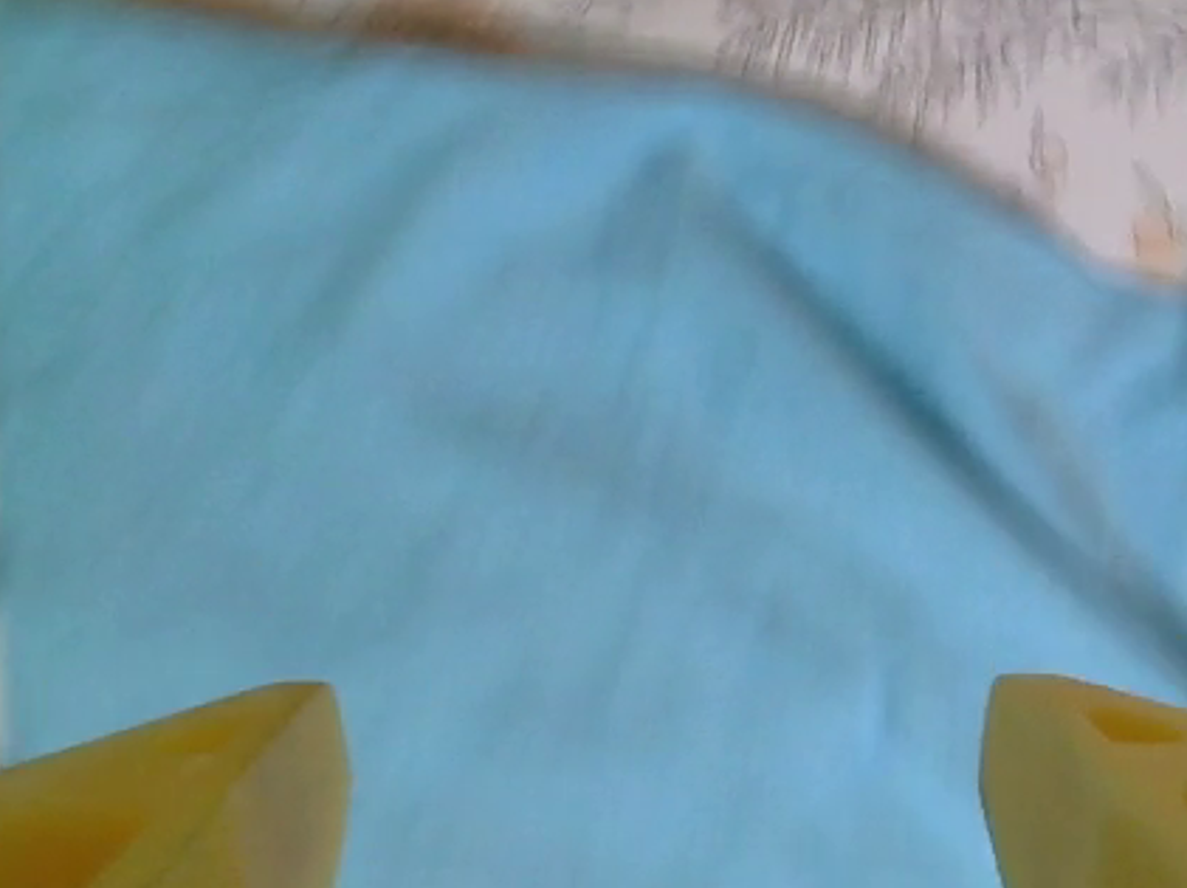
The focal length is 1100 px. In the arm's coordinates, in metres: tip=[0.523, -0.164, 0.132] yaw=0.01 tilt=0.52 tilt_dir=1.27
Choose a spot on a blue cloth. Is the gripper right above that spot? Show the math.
Blue cloth: pixel (630, 424)
Going straight down, the gripper lands at: (558, 537)
Error right in the picture ≈ 0.014 m
Error up in the picture ≈ 0.021 m
Picture right, in the arm's axes = (cos(yaw), sin(yaw)) = (cos(0.01), sin(0.01)) = (1.000, 0.010)
Picture up, in the arm's axes = (-sin(yaw), cos(yaw)) = (-0.010, 1.000)
Move = error right · picture right + error up · picture up = 0.014 · (1.000, 0.010) + 0.021 · (-0.010, 1.000) = (0.014, 0.021) m
Goal = tip + move = (0.523, -0.164) + (0.014, 0.021) = (0.537, -0.143) m
Distance to move = √(0.014² + 0.021²) = 0.025 m
Lined up (within 0.02 m)? 0.025 ≥ 0.02, so no
